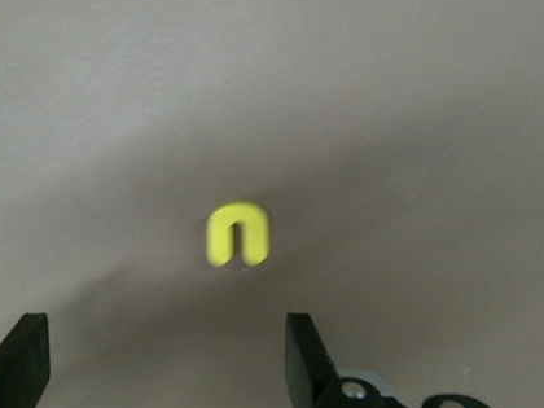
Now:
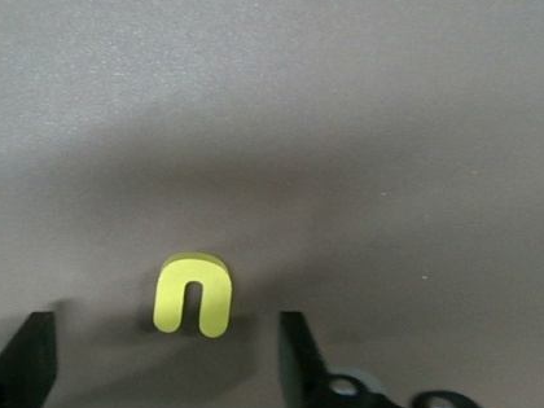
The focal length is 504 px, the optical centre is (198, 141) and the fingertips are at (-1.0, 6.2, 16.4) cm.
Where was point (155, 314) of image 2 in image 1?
[207, 253]
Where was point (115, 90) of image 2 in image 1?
[153, 91]
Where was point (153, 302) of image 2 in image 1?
[205, 244]
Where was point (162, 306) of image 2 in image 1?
[213, 245]
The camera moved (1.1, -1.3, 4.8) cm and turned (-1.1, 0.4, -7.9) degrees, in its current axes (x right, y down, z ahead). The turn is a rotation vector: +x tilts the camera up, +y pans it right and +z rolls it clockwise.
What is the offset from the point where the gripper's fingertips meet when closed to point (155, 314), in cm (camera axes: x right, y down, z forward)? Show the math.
Same point in image 1: (207, 253)
Lens distortion: small
Corrected for the turn = (207, 253) rotated by (1.1, -0.4, 7.9) degrees = (189, 243)
Disparity in y = 243 − 314 = -71 px
Pixels from centre = 243 − 141 = 102 px
Depth = (focal length × move down − pixels from centre × move ahead) ÷ disparity = (504 × (-1.3) − 102 × 4.8) ÷ (-71) = (-655.2 − 489.6) ÷ (-71) = -1144.8 ÷ (-71) = 16.1 cm
Right of the camera = (x − centre x) × depth ÷ focal length = (155 − 198) × 16.1 ÷ 504 = -1.4 cm
Down from the camera = (y − centre y) × depth ÷ focal length = (314 − 141) × 16.1 ÷ 504 = 5.5 cm
Offset = (right, down, depth) − fingertips = (-1.4, 5.5, 16.1) − (-1.0, 6.2, 16.4) = (-0.4, -0.7, -0.3) cm
Is that point where the fingertips would close? yes
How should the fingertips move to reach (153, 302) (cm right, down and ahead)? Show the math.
Same point in image 1: (205, 244)
Lens distortion: small
Corrected for the turn = (205, 244) rotated by (1.1, -0.4, 7.9) degrees = (188, 234)
Disparity in y = 234 − 302 = -68 px
Pixels from centre = 234 − 141 = 93 px
Depth = (focal length × move down − pixels from centre × move ahead) ÷ disparity = (504 × (-1.3) − 93 × 4.8) ÷ (-68) = (-655.2 − 446.4) ÷ (-68) = -1101.6 ÷ (-68) = 16.2 cm
Right of the camera = (x − centre x) × depth ÷ focal length = (153 − 198) × 16.2 ÷ 504 = -1.4 cm
Down from the camera = (y − centre y) × depth ÷ focal length = (302 − 141) × 16.2 ÷ 504 = 5.2 cm
Offset = (right, down, depth) − fingertips = (-1.4, 5.2, 16.2) − (-1.0, 6.2, 16.4) = (-0.4, -1.0, -0.2) cm
Is that point where the fingertips would close? maybe
